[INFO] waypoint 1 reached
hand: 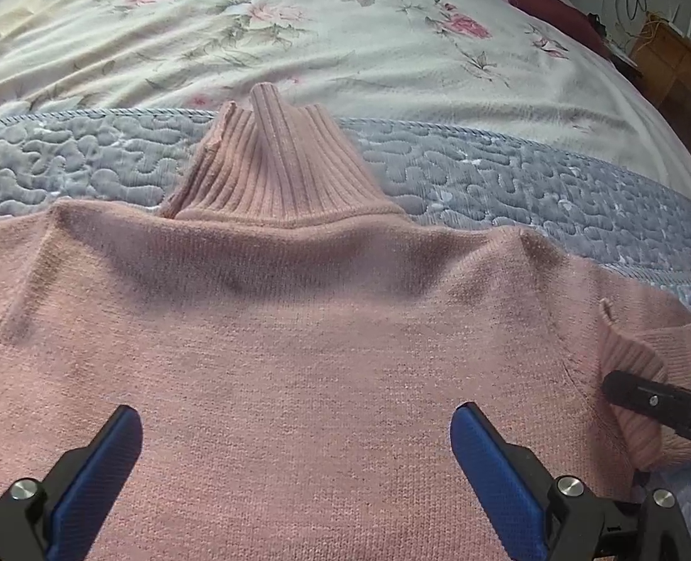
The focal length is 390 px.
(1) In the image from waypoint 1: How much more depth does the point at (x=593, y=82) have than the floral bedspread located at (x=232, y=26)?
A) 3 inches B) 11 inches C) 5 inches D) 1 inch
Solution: C
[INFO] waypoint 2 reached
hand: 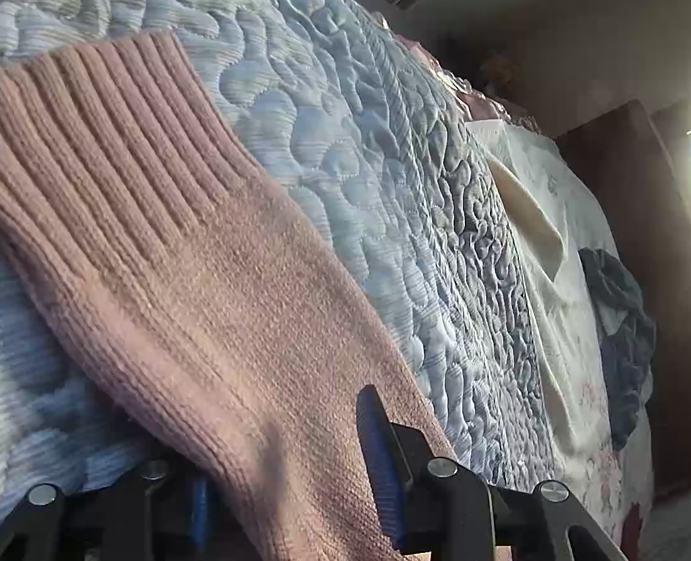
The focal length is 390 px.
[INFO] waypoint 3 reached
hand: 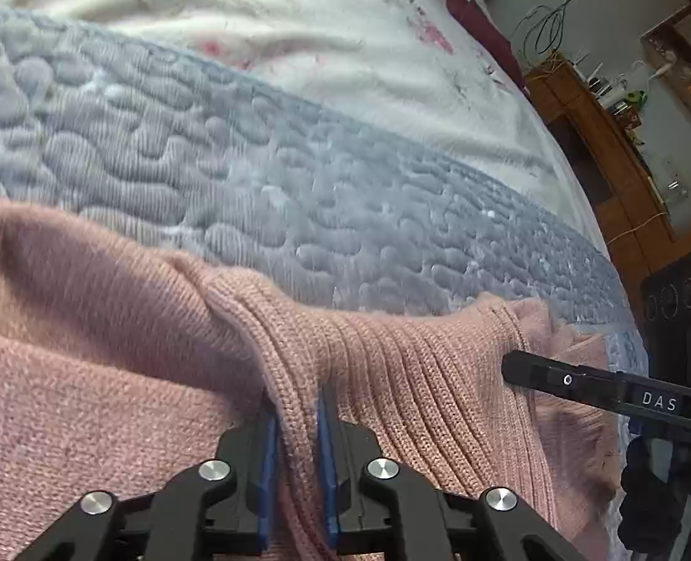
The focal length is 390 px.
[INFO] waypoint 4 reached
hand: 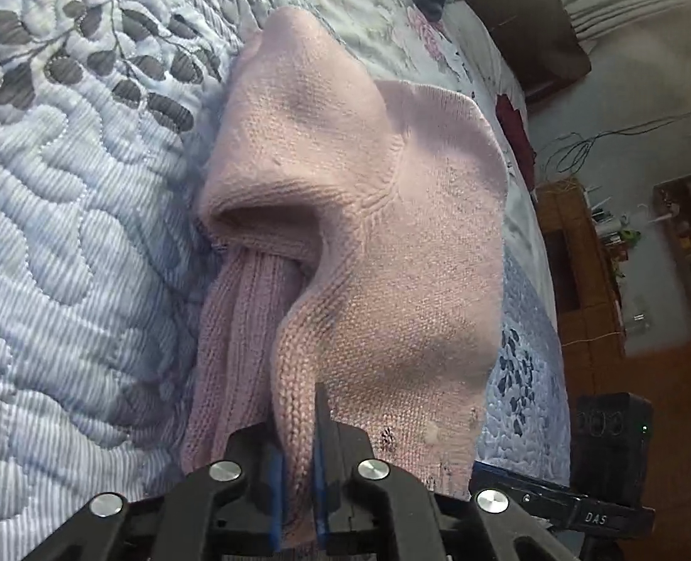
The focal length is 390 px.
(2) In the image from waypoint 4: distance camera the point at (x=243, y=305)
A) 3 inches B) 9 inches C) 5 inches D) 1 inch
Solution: C
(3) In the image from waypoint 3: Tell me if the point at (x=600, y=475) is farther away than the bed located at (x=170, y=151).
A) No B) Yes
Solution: B
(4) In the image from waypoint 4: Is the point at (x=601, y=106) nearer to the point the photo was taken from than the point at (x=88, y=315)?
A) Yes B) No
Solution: B
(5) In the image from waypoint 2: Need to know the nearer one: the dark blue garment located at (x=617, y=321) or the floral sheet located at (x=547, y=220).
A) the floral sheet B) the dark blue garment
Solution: A
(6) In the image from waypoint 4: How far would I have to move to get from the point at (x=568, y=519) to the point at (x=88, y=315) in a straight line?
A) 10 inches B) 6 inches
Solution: A
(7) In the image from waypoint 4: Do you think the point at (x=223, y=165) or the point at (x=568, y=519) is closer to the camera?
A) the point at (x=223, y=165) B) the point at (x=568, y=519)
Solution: A
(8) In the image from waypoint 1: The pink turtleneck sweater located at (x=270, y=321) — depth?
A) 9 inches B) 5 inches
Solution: A
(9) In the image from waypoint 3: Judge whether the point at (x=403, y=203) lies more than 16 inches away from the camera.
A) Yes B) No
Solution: B
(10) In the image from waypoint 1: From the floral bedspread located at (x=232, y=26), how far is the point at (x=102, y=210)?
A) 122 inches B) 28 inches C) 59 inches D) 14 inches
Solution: D
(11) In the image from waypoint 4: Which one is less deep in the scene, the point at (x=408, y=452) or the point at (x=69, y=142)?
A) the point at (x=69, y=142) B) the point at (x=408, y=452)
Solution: A
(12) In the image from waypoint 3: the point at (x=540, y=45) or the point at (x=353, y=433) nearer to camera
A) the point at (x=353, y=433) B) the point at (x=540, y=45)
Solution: A
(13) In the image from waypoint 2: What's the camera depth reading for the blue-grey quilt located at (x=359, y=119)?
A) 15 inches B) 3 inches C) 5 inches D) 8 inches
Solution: D
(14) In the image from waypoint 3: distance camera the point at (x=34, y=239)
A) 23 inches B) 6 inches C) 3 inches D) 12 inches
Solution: C
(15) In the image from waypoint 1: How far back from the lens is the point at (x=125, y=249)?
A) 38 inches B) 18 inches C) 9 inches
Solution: C
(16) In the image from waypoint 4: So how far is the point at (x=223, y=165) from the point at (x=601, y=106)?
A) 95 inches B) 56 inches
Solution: A
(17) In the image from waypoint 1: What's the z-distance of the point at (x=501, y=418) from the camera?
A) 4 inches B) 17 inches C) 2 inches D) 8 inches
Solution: D
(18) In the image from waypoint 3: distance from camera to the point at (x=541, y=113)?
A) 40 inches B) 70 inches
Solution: B
